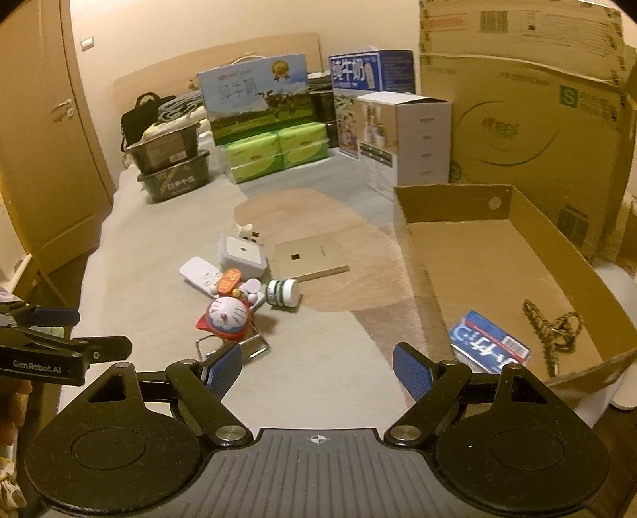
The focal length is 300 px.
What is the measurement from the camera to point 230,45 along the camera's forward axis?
132.5 cm

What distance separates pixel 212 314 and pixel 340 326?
0.134m

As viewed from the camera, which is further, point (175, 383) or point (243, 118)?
point (243, 118)

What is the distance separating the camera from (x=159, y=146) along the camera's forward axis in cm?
60.9

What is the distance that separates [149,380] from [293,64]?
0.780 m

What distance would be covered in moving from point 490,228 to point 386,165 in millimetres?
209

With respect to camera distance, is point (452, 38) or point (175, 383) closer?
point (175, 383)

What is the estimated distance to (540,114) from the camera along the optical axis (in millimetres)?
288

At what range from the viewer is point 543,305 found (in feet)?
0.932

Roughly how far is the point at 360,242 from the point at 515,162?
28.9 centimetres

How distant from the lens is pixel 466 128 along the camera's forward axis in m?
0.431

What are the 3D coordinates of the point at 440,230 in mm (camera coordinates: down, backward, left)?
(-70, -426, -187)

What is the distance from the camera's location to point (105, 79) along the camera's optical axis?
109.9 centimetres

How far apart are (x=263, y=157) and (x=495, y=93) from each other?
20.71 inches

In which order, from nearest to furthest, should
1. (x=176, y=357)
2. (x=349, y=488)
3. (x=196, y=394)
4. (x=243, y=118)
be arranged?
(x=349, y=488) < (x=196, y=394) < (x=176, y=357) < (x=243, y=118)

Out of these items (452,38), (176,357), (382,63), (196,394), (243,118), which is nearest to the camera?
(196,394)

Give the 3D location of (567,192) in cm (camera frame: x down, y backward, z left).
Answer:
(-12.0, -30.4, -36.0)

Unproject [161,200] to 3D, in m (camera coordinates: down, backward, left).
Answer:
(-0.199, -0.691, 0.416)

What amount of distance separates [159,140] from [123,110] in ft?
3.827

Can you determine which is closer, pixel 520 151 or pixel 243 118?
pixel 520 151

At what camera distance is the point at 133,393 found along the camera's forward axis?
0.200ft

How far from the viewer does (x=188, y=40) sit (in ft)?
3.983

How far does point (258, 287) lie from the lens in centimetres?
30.1
